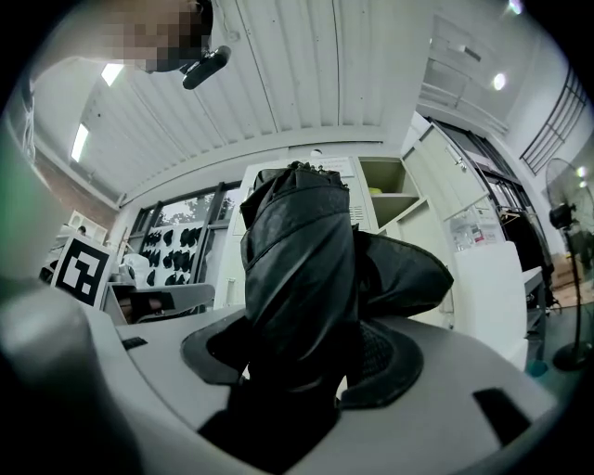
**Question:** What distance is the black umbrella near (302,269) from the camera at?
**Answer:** Somewhere near 0.07 meters.

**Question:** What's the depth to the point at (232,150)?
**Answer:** Depth: 1.59 meters.

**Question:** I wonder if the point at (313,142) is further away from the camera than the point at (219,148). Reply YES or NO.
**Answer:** NO

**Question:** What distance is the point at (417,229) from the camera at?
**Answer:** The depth is 0.28 meters.

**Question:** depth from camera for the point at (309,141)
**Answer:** Maybe 1.42 meters.

